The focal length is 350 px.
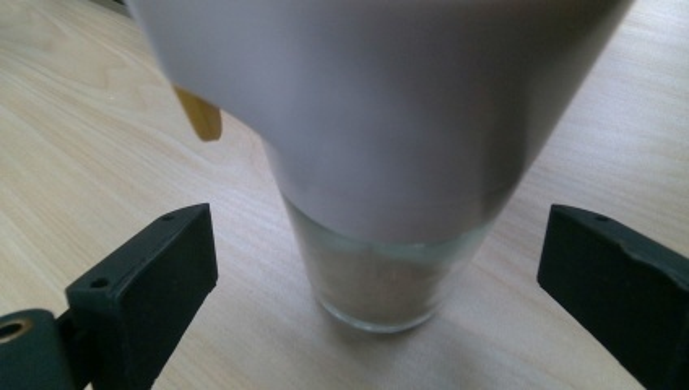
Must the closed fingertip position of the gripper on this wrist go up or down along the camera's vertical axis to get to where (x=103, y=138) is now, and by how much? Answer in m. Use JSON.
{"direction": "up", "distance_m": 0.038}

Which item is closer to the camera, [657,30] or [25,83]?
[657,30]

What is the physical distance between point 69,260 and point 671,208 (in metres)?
0.239

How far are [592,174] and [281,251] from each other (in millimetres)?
126

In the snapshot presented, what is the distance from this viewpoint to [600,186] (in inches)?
5.15

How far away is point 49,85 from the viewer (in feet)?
0.745

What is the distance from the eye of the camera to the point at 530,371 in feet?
0.312

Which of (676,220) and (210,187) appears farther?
(210,187)

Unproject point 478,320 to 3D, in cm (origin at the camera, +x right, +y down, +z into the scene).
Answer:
(4.0, 3.7, 10.3)

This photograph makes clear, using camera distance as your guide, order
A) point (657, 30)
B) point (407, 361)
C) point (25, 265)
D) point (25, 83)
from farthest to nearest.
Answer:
point (25, 83) > point (657, 30) > point (25, 265) > point (407, 361)

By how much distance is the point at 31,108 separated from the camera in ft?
0.701

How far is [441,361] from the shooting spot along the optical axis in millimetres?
98

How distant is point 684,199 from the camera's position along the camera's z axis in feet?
0.418

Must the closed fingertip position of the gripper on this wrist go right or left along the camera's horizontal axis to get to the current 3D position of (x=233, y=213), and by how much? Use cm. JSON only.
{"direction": "left", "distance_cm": 6.0}

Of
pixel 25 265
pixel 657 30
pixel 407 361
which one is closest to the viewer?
pixel 407 361

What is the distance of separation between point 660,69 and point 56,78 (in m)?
0.347

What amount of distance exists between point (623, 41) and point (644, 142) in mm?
72

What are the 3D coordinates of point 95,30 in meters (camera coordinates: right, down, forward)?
(-0.189, -0.125, 0.266)

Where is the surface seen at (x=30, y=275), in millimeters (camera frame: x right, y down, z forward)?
(-133, 34, 149)

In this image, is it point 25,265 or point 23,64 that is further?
point 23,64

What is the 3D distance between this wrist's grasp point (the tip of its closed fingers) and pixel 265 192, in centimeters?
7.3

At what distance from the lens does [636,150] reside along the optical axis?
0.141m

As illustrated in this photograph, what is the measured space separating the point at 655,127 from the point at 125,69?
0.964 ft

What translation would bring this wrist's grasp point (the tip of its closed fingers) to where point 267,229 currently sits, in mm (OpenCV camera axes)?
(-43, 9, 44)

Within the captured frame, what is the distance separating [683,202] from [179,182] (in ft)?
0.685

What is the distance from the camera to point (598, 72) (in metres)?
0.168

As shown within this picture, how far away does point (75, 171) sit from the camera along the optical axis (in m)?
0.181
